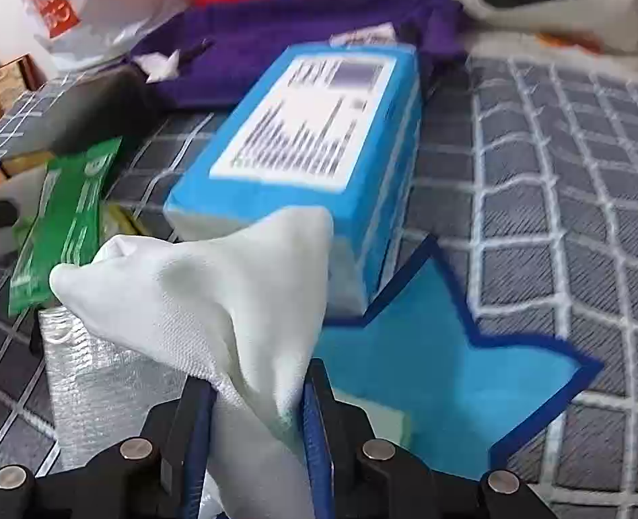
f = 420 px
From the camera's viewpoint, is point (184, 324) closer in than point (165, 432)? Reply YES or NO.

NO

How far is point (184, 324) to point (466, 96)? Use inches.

10.9

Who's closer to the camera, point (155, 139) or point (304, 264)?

point (304, 264)

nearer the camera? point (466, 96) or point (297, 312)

point (297, 312)

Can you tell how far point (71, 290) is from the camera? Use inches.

4.1

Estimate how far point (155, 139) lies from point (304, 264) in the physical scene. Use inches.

10.3

